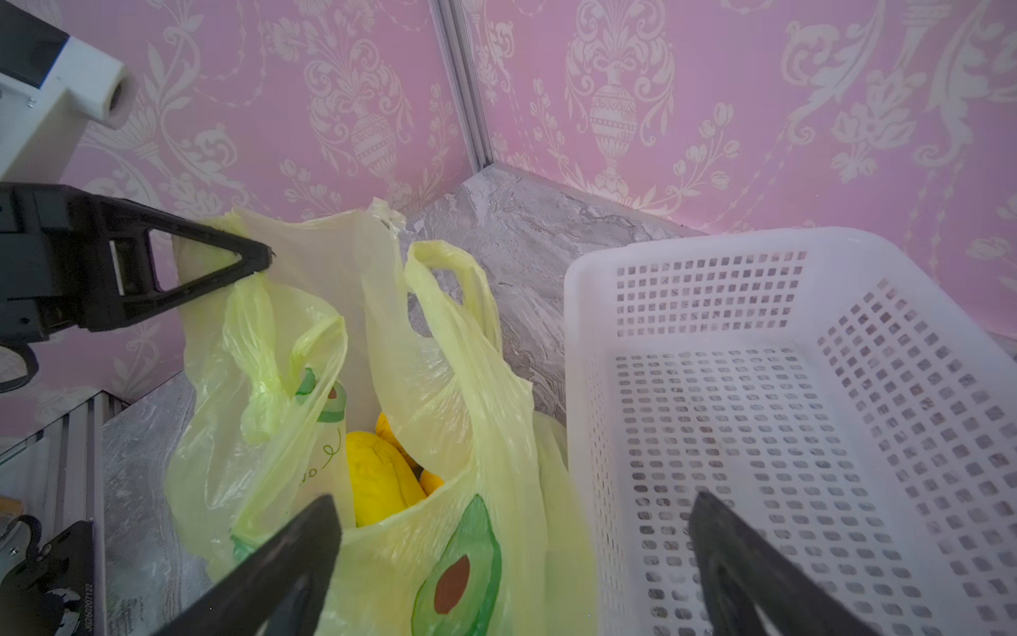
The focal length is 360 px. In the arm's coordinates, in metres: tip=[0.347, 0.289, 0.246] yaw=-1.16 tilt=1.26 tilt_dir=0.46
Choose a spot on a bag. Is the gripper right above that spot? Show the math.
Bag: pixel (305, 336)
Where the gripper would land: (564, 626)
Offset right in the image: about -0.127 m
Offset up in the image: about 0.110 m
Image right, in the arm's axes = (cos(yaw), sin(yaw)) = (cos(-1.16), sin(-1.16)) = (0.399, -0.917)
Image up, in the arm's axes = (-sin(yaw), cos(yaw)) = (0.917, 0.399)
Move = offset right * image right + offset up * image up = -0.127 * (0.399, -0.917) + 0.110 * (0.917, 0.399) = (0.050, 0.160) m
New position = tip + move = (0.347, 0.289) + (0.050, 0.160) = (0.397, 0.449) m
Distance to move = sqrt(0.050^2 + 0.160^2) = 0.168 m
Lined up (within 0.02 m)? 0.168 >= 0.02, so no
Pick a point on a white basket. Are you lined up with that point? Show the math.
White basket: pixel (782, 374)
Where the gripper would land: (564, 626)
Offset right in the image: about 0.227 m
Offset up in the image: about 0.166 m
Image right, in the arm's axes = (cos(yaw), sin(yaw)) = (cos(-1.16), sin(-1.16)) = (0.399, -0.917)
Image up, in the arm's axes = (-sin(yaw), cos(yaw)) = (0.917, 0.399)
Move = offset right * image right + offset up * image up = 0.227 * (0.399, -0.917) + 0.166 * (0.917, 0.399) = (0.243, -0.142) m
New position = tip + move = (0.347, 0.289) + (0.243, -0.142) = (0.590, 0.147) m
Distance to move = sqrt(0.243^2 + (-0.142)^2) = 0.281 m
Lined up (within 0.02 m)? 0.281 >= 0.02, so no
